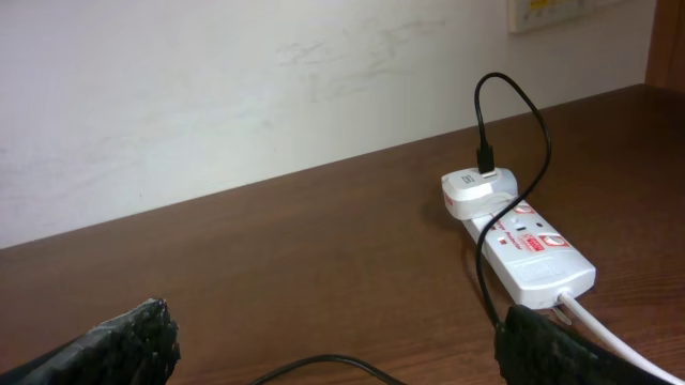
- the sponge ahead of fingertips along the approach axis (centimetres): Sponge not visible.
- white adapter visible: Yep.
